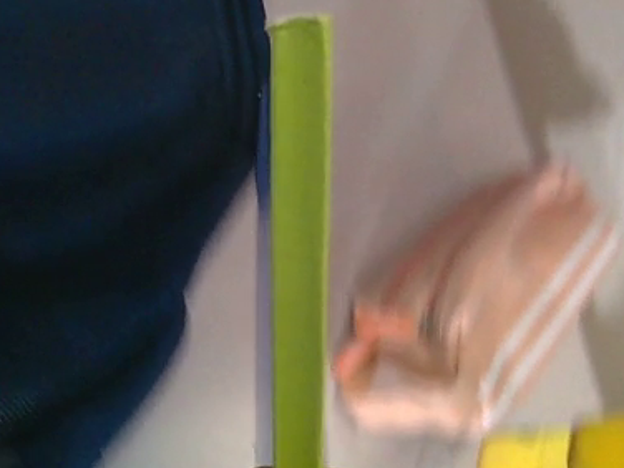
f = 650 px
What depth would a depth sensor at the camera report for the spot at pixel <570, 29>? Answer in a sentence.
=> Looking through the camera, the spot at pixel <570, 29> is about 58.6 cm away.
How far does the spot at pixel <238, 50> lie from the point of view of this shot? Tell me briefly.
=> The spot at pixel <238, 50> sits 24.4 cm from the camera.
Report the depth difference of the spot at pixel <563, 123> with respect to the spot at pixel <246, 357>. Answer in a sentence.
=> Behind the spot at pixel <246, 357>, at a greater camera distance, sits the spot at pixel <563, 123>, by 30.1 cm.
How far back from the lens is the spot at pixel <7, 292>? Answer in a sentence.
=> The spot at pixel <7, 292> has a depth from the camera of 17.6 cm.
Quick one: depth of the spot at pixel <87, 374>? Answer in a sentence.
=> The spot at pixel <87, 374> lies at roughly 18.3 cm from the camera.
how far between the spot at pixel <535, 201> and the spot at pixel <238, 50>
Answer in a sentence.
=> The spot at pixel <535, 201> and the spot at pixel <238, 50> are 24.9 cm apart.
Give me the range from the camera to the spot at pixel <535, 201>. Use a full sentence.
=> The camera's distance to the spot at pixel <535, 201> comes out to 42.1 cm.
